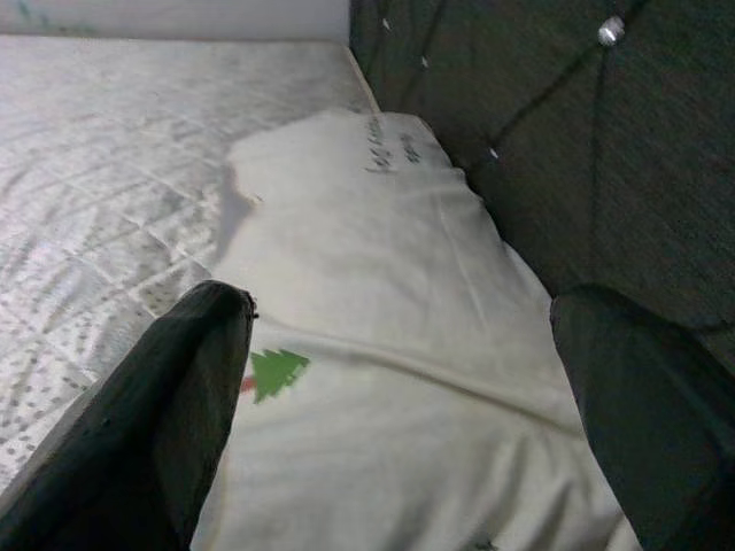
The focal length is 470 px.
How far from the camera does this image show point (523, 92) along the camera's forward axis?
45.4 centimetres

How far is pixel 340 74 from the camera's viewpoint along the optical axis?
1.139m

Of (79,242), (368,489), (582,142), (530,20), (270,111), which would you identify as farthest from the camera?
(270,111)

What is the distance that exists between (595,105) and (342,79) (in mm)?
861

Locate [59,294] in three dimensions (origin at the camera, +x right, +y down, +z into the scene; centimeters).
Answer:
(-36.9, 2.6, 55.9)

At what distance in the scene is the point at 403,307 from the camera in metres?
0.359

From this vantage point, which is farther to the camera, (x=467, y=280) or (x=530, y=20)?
(x=530, y=20)

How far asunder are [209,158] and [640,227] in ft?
2.294

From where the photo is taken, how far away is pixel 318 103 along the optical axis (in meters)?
1.013

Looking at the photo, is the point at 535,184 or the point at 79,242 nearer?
the point at 535,184

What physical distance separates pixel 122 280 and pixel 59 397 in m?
0.169

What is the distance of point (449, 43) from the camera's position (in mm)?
615

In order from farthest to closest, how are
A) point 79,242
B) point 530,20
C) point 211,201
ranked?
point 211,201 → point 79,242 → point 530,20

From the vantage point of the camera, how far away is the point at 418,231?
16.47 inches

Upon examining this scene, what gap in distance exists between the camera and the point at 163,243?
64.5 centimetres

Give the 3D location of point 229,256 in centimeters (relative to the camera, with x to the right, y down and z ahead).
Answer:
(-13.0, -1.5, 43.8)

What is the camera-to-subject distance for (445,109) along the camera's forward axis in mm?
647

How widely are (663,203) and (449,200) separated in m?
0.206

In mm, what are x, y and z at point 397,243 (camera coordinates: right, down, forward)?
(25, -25, 404)

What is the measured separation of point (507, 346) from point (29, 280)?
0.566 m

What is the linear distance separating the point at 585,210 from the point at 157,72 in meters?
1.053

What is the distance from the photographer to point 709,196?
10.68 inches

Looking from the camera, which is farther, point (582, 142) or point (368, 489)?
point (582, 142)
